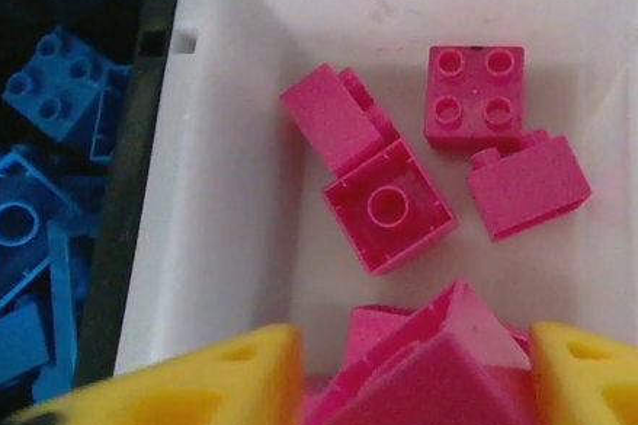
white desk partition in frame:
no
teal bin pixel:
no teal bin in this image
